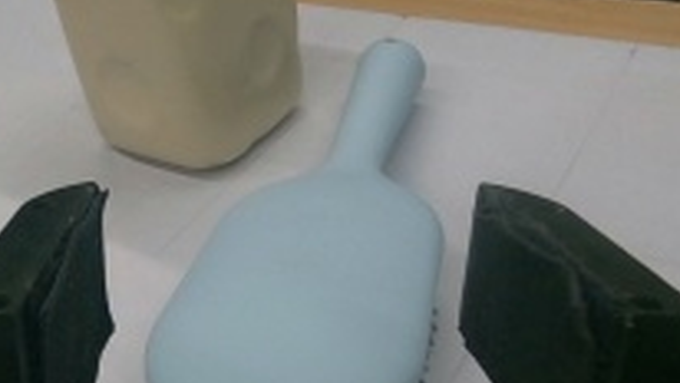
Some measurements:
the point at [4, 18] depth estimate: 18.5in.
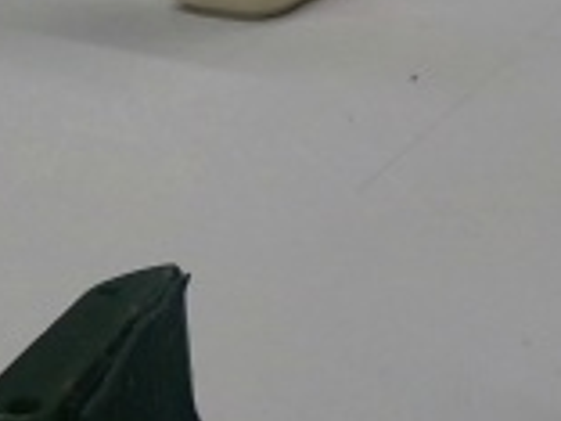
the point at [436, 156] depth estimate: 10.2in.
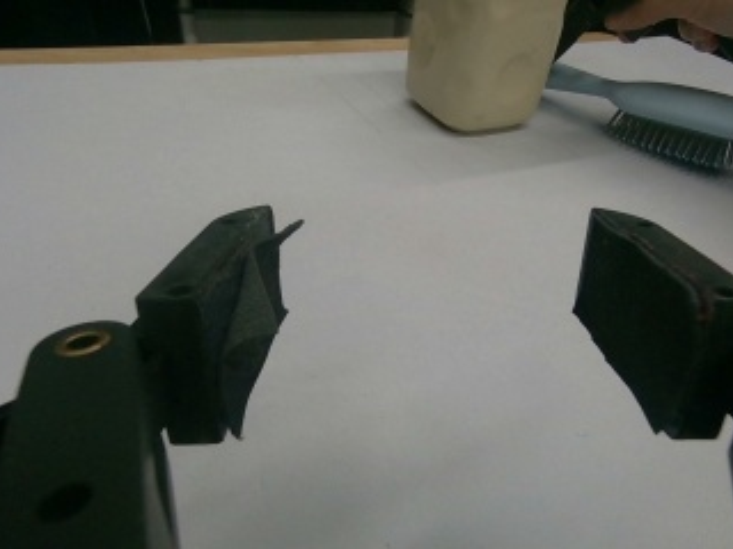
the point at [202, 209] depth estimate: 9.9in.
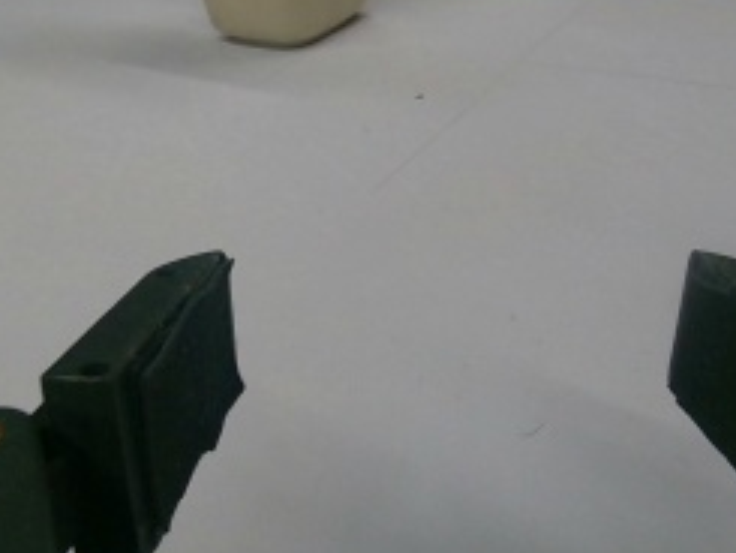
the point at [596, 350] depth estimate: 6.9in.
